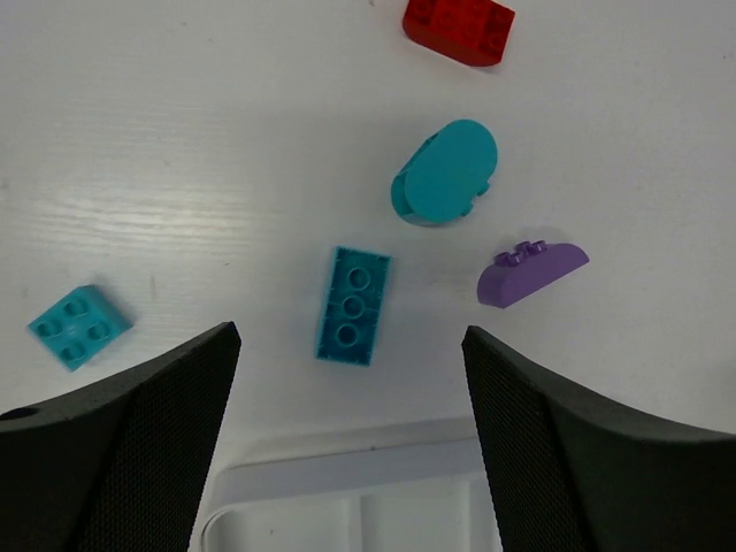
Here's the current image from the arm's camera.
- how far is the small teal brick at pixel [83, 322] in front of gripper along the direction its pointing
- 42 mm
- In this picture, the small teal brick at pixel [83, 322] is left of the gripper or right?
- left
